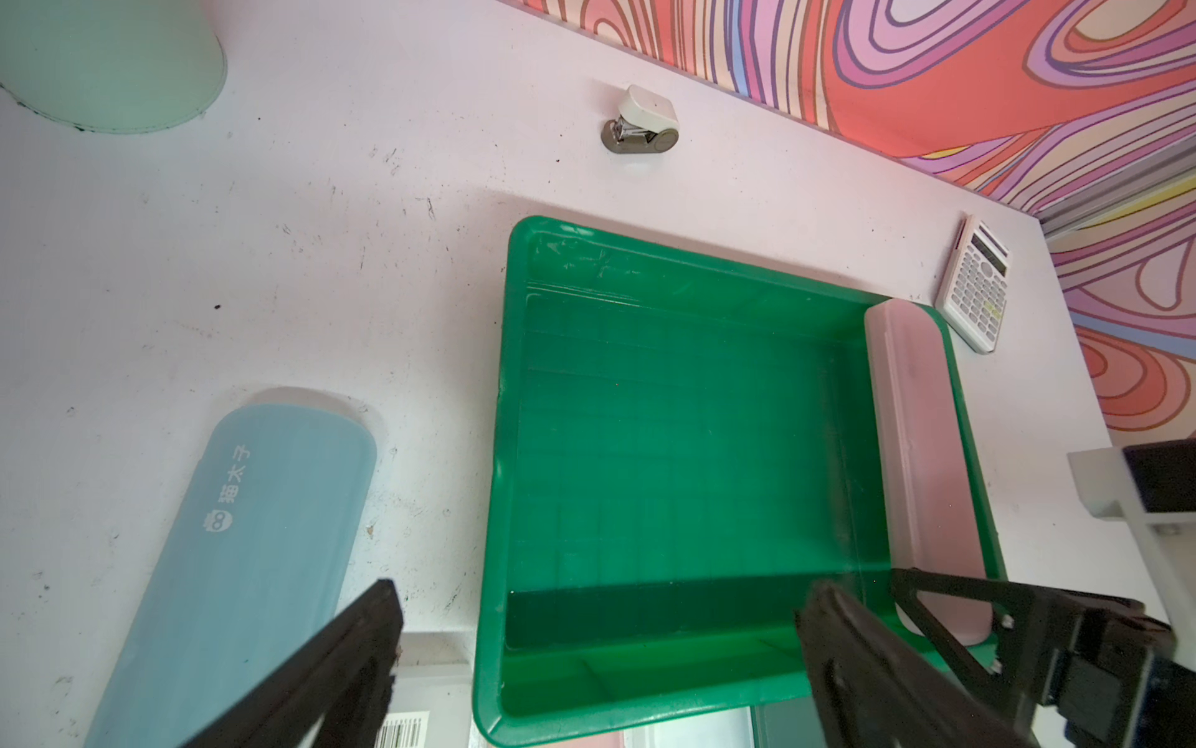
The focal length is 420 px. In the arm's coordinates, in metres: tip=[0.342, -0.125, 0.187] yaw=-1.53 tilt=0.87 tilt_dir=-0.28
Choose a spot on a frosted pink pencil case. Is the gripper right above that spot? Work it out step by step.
Frosted pink pencil case: pixel (919, 452)
Spot straight below the gripper: (499, 556)
Error right in the image ~ 0.274 m
Error up in the image ~ 0.060 m
Image right, in the arm's axes = (cos(yaw), sin(yaw)) = (cos(-1.53), sin(-1.53)) = (0.041, -0.999)
Image up, in the arm's axes = (-sin(yaw), cos(yaw)) = (0.999, 0.041)
Move = error right * image right + error up * image up = 0.274 * (0.041, -0.999) + 0.060 * (0.999, 0.041) = (0.071, -0.271) m
Goal = tip + move = (0.342, -0.125) + (0.071, -0.271) = (0.413, -0.396) m
Distance to move = sqrt(0.071**2 + (-0.271)**2) = 0.280 m
Lined up (within 0.02 m)? 0.280 >= 0.02, so no
